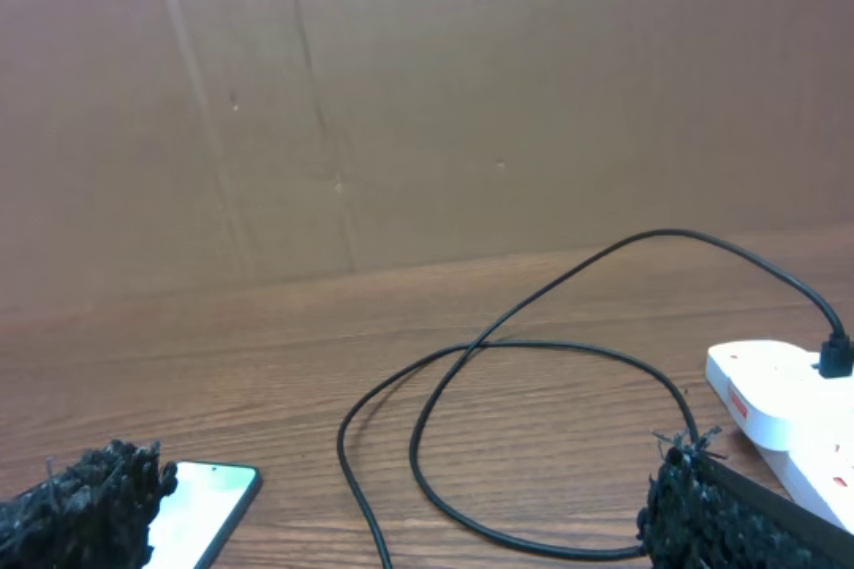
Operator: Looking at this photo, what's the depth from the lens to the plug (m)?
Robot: Around 0.269m
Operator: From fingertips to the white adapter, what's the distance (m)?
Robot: Around 0.285m
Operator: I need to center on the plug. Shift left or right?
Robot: Right
